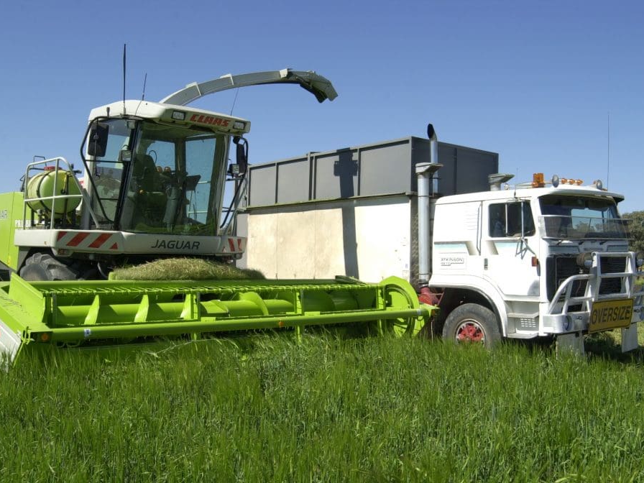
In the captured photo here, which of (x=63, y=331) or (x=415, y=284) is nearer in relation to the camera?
(x=63, y=331)

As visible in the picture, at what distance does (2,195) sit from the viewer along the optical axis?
8.91 m

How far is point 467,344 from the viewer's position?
5.70m

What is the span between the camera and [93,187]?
6681 millimetres

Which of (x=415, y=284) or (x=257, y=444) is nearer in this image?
(x=257, y=444)

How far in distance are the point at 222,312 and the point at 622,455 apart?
322 cm

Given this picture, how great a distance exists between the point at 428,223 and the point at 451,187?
1.14m

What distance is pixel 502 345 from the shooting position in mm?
5992

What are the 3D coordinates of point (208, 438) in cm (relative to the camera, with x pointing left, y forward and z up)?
(56, 297, -98)

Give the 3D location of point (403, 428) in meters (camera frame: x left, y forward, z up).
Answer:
(-0.45, 3.29, -1.02)

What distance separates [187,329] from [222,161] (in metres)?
3.13

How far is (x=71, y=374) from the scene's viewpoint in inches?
158

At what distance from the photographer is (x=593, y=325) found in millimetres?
6391

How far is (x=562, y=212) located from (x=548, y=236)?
1.61 ft

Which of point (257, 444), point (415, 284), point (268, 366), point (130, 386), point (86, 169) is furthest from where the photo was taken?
point (415, 284)

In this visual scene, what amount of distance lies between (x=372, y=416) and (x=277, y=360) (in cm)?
129

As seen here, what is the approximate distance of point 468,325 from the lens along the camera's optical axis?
6.96 m

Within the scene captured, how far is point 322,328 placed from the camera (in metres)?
5.80

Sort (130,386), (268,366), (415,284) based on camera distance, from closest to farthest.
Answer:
(130,386) < (268,366) < (415,284)

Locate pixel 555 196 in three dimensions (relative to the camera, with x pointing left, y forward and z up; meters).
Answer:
(-2.56, 6.63, 0.49)

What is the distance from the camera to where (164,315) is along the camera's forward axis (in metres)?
4.98

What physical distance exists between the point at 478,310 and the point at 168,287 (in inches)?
137

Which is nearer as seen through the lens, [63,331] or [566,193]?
[63,331]
